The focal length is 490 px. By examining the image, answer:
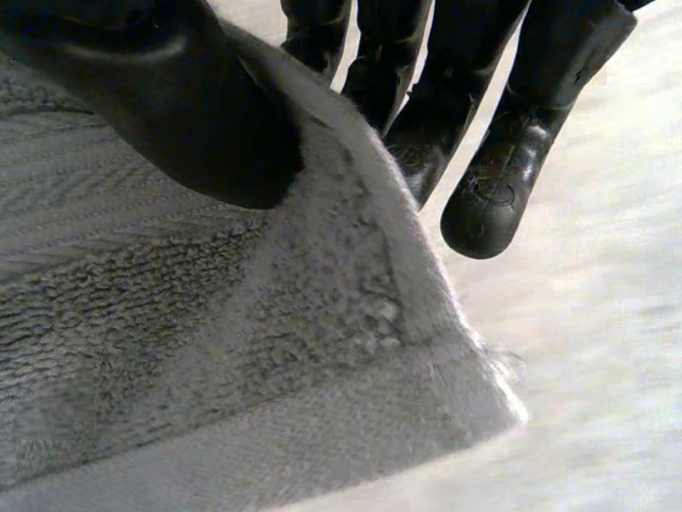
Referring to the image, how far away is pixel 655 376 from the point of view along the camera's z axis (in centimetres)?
58.4

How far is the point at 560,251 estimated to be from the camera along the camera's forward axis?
0.580 metres

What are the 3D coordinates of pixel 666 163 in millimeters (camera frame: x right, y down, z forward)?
(401, -114, 607)

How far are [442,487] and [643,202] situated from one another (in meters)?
0.415

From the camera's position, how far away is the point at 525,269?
22.51 inches

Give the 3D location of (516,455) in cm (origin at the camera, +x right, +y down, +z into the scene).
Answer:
(19.8, 22.6, 55.1)

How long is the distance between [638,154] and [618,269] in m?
0.145

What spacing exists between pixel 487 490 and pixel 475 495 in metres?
0.015

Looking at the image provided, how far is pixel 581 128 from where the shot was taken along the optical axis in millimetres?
601

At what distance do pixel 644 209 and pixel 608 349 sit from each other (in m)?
0.177

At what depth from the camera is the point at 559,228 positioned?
58.2 cm

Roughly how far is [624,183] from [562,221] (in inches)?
3.76

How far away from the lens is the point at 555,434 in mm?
560

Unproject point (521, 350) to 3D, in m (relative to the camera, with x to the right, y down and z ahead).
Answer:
(0.207, 0.109, 0.563)

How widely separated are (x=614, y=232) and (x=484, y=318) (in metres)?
0.197

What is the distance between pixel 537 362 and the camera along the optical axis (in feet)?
1.849

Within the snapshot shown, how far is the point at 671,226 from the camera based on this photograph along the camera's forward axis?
0.601m

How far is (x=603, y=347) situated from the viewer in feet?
1.892
